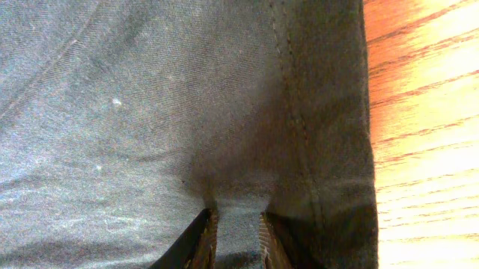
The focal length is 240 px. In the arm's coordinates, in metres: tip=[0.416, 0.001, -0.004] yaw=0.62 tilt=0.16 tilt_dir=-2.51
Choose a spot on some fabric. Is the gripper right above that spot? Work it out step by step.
Fabric: pixel (183, 104)
Where the gripper would land: (237, 217)
Gap right in the picture ≈ -0.018 m
Gap up in the picture ≈ 0.046 m
Picture right, in the arm's axes = (cos(yaw), sin(yaw)) = (cos(0.62), sin(0.62)) = (0.814, 0.581)
Picture up, in the arm's axes = (-sin(yaw), cos(yaw)) = (-0.581, 0.814)
Move = gap right × picture right + gap up × picture up = -0.018 × (0.814, 0.581) + 0.046 × (-0.581, 0.814) = (-0.041, 0.027) m
Target = tip + move = (0.416, 0.001) + (-0.041, 0.027) = (0.375, 0.028) m
Distance to move = √((-0.041)² + 0.027²) = 0.049 m
Lined up (within 0.02 m)? 0.049 ≥ 0.02, so no
